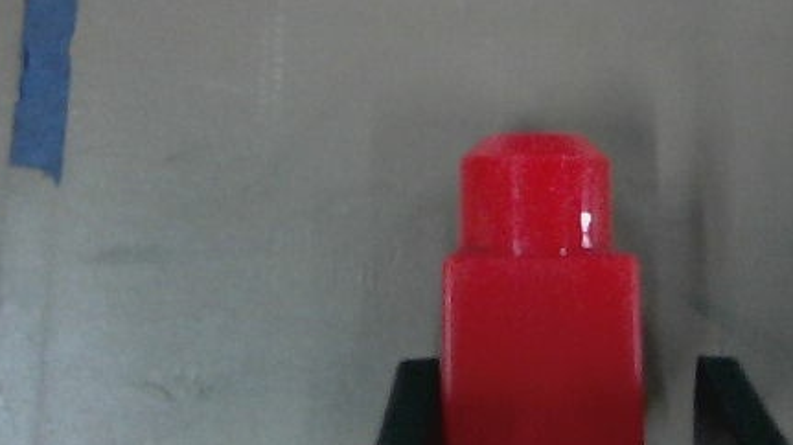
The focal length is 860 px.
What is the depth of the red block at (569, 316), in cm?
13.7
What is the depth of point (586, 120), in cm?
17.0
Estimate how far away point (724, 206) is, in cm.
16.9
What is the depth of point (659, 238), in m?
0.168
